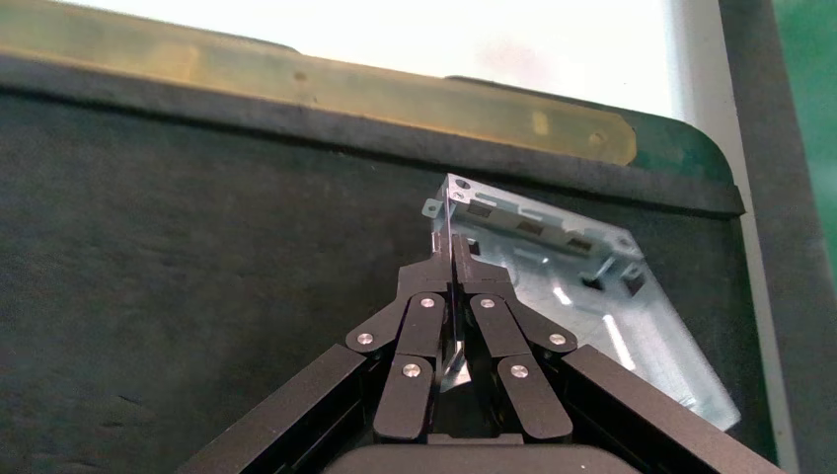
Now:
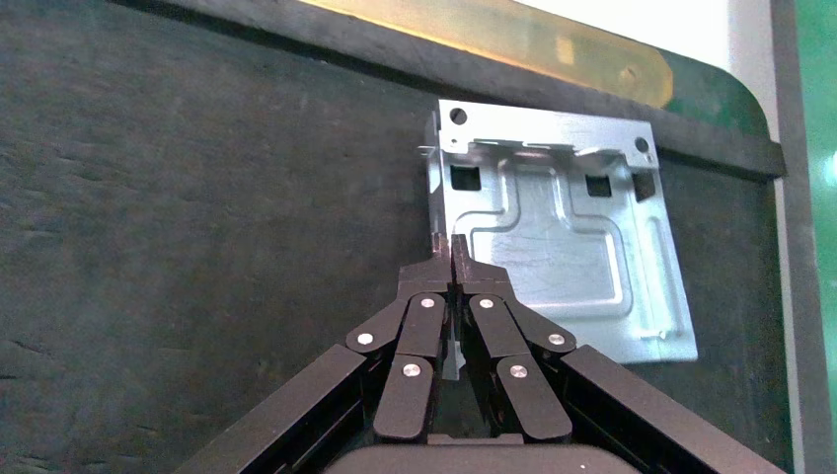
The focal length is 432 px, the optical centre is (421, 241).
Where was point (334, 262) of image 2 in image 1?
[358, 317]
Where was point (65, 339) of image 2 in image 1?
[156, 392]
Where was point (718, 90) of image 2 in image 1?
[680, 139]
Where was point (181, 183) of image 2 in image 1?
[236, 262]
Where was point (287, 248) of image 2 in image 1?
[321, 308]
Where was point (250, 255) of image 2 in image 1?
[292, 316]
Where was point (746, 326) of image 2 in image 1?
[721, 349]
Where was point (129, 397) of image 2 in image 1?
[205, 436]
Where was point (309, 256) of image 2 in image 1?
[338, 314]
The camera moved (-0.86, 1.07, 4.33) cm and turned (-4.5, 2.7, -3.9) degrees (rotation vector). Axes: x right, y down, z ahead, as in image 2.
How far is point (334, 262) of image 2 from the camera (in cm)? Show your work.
In image 1: (358, 317)
Lens distortion: small
With the camera's turn undone = (358, 317) rotated by (4.5, -2.7, 3.9) degrees = (334, 278)
Disparity in y = 278 - 262 = 16 px
Pixels from centre = 278 - 241 = 37 px
Depth = (focal length × move down - pixels from centre × move ahead) / disparity = (432 × 1.07 - 37 × 4.33) / 16 = (462.24 - 160.21) / 16 = 302.03 / 16 = 18.9 cm
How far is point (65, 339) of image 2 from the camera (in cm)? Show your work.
In image 1: (156, 392)
Lens distortion: small
With the camera's turn undone = (156, 392) rotated by (4.5, -2.7, 3.9) degrees = (125, 340)
Disparity in x = 125 - 65 = 60 px
Pixels from centre = 125 - 421 = -296 px
Depth = (focal length × move right - pixels from centre × move ahead) / disparity = (432 × (-0.86) - (-296) × 4.33) / 60 = (-371.52 - (-1281.68)) / 60 = 910.16 / 60 = 15.2 cm
